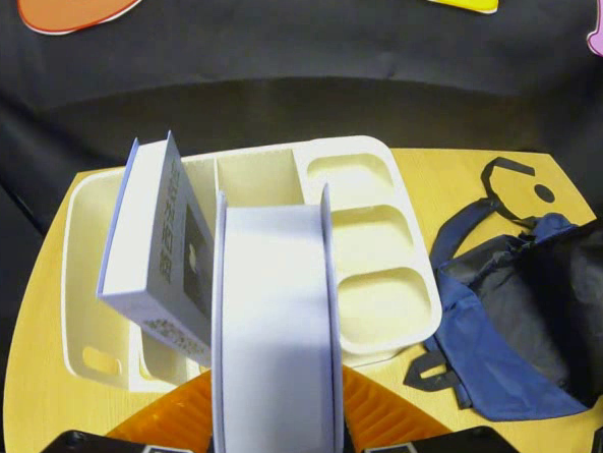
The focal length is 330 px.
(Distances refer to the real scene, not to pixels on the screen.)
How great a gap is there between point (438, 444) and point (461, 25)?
1.875 feet

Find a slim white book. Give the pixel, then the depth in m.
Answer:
[276,350], 0.109 m

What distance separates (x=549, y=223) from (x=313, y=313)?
0.517m

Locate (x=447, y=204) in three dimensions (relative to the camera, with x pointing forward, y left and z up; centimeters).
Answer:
(52.0, -25.6, 4.5)

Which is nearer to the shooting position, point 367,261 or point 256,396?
point 256,396

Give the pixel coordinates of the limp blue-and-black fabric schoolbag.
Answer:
[542,309]

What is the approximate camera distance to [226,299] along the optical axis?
12.1 cm

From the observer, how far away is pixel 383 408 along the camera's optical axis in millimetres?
96

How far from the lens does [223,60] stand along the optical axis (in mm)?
409

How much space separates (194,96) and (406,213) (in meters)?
0.382

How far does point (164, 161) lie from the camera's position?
0.704 feet

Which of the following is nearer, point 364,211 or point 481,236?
point 364,211

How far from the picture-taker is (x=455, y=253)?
0.440 m

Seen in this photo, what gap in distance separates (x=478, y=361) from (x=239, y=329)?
35.5 centimetres

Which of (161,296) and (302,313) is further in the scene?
(161,296)

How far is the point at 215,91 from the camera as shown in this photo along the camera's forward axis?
44.9cm

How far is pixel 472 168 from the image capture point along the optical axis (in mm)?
579

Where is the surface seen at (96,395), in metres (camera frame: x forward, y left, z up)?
(0.301, 0.264, -0.252)

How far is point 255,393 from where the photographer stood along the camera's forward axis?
98mm

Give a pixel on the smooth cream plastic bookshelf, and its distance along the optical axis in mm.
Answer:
[359,248], 289 mm
